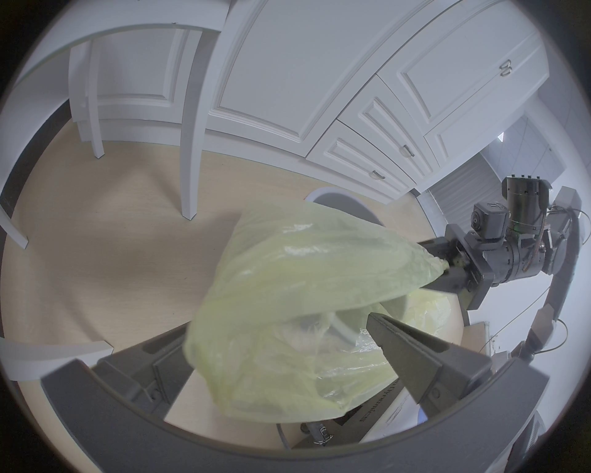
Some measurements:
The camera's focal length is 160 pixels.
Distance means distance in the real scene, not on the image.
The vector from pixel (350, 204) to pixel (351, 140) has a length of 15.4 in.
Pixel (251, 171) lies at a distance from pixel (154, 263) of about 15.5 in.
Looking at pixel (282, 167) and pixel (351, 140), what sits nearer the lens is pixel (351, 140).
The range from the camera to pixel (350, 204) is 10.4 in.
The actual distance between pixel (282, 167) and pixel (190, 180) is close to 16.4 in.
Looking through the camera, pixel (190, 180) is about 9.2 in away.
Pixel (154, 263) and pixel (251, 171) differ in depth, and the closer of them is pixel (154, 263).
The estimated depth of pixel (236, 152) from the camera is 18.9 in.
